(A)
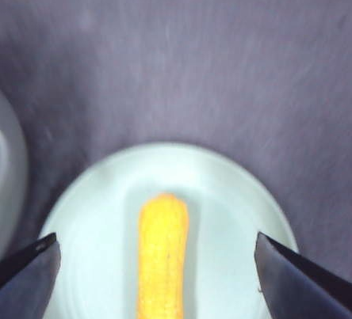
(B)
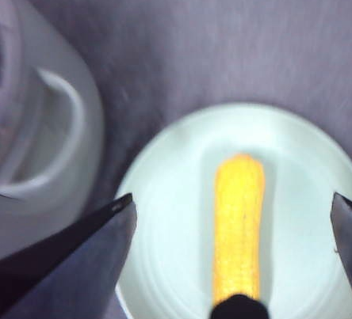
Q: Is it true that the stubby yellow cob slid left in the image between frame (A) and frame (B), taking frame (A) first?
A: no
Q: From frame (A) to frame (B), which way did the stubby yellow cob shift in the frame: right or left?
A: right
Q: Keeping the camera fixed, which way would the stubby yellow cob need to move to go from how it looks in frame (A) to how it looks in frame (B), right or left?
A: right
